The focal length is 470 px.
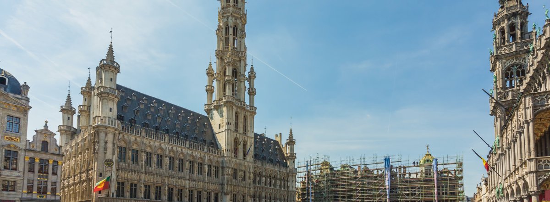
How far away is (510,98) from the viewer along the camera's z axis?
159 feet

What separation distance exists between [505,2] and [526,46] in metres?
6.59

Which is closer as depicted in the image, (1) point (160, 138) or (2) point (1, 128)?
(2) point (1, 128)

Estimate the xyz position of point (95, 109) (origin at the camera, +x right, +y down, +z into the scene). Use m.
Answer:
(-23.85, 1.06, 62.91)

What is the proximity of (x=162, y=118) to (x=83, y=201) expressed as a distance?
18373 millimetres

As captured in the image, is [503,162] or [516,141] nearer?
[516,141]

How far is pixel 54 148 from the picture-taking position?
5625 cm

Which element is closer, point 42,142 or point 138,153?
point 42,142

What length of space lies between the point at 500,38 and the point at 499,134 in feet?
39.1

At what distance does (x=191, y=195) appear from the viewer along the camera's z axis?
74375 mm

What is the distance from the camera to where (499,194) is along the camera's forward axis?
45438 millimetres

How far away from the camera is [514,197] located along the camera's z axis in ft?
121

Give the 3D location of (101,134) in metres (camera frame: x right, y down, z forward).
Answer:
(-22.23, 4.25, 60.66)

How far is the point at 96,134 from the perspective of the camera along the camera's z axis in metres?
60.6

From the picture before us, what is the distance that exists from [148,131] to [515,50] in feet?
159

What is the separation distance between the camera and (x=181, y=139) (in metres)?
74.3

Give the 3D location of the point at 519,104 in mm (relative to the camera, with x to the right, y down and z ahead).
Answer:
(17663, 281, 34281)

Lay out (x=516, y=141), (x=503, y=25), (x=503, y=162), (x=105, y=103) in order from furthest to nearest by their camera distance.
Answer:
(x=105, y=103)
(x=503, y=25)
(x=503, y=162)
(x=516, y=141)

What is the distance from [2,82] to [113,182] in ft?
58.2

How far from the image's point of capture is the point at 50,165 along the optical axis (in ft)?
181

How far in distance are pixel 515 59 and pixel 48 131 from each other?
2089 inches

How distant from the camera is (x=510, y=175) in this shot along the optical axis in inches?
1551

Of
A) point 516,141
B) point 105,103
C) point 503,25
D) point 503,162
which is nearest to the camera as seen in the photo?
point 516,141
